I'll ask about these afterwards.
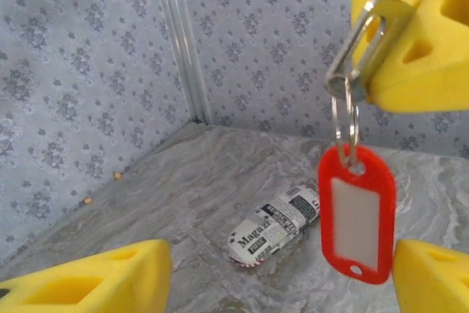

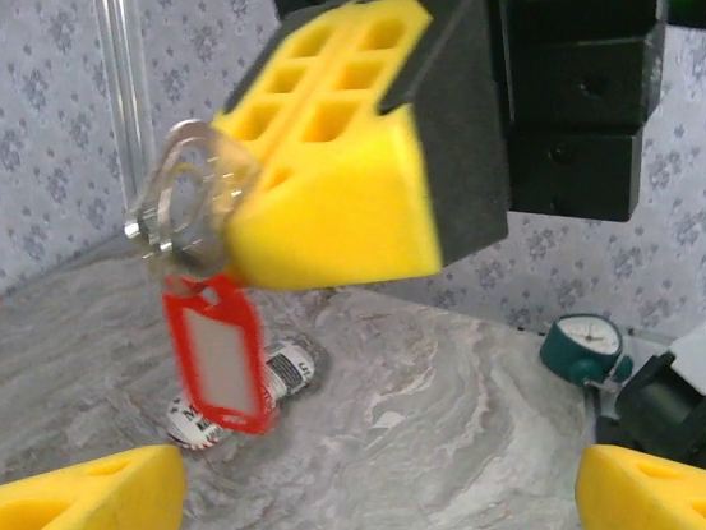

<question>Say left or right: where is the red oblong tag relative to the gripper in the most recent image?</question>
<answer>left</answer>
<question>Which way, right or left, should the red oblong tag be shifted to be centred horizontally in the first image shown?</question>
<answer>left</answer>
